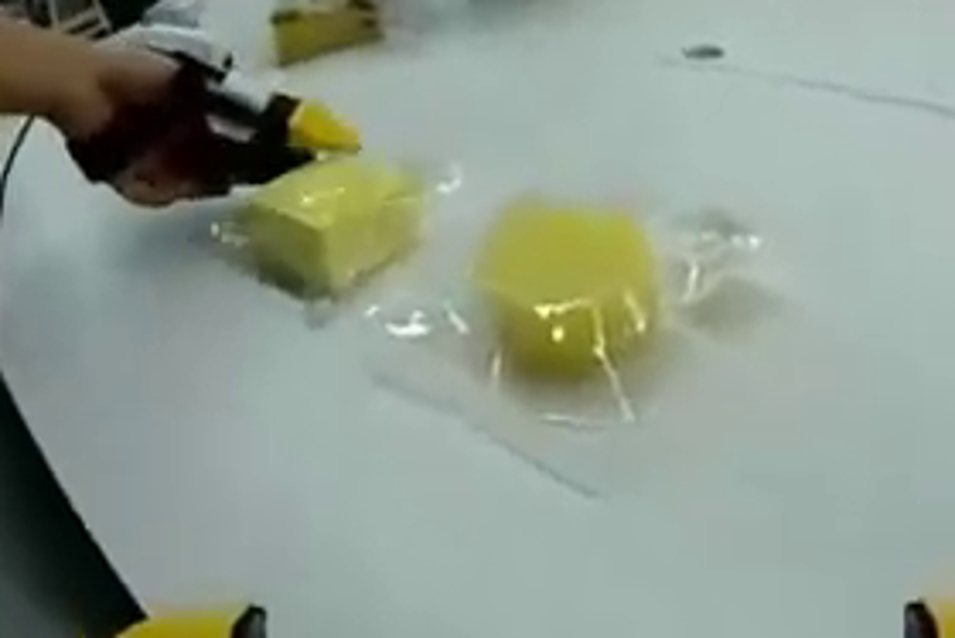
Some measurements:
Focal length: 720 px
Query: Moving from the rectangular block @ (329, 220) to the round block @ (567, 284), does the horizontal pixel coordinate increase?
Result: Yes
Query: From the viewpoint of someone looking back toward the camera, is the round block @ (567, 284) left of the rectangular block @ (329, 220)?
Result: Yes
